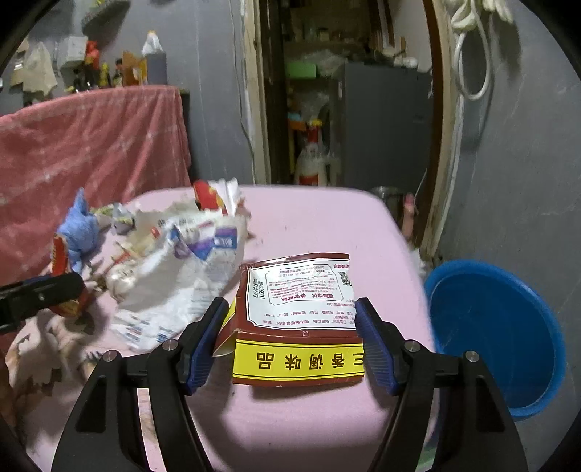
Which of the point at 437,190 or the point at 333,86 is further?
the point at 333,86

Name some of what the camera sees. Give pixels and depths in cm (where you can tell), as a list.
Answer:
- blue basin [498, 337]
- brown-and-yellow seasoning packet [297, 319]: 9.6 cm

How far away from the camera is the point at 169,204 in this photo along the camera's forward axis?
0.315m

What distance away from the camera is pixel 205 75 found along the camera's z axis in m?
0.559

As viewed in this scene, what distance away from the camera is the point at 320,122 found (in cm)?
150.8

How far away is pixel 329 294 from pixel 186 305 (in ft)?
0.299

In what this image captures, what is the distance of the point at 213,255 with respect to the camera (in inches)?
5.87

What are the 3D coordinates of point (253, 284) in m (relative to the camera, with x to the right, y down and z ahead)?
(-0.018, 0.021, 0.112)

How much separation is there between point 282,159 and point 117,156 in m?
1.262

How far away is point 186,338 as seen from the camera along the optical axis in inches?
3.00

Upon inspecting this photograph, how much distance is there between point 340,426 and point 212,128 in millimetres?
815

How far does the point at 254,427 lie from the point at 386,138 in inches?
46.70

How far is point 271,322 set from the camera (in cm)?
9.2

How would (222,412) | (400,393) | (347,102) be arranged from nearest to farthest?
1. (400,393)
2. (222,412)
3. (347,102)

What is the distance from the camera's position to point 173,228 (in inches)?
5.38

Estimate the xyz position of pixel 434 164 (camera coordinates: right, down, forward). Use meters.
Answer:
(0.591, -0.315, 0.723)

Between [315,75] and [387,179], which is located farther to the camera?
[315,75]

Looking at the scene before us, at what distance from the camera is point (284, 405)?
86 mm
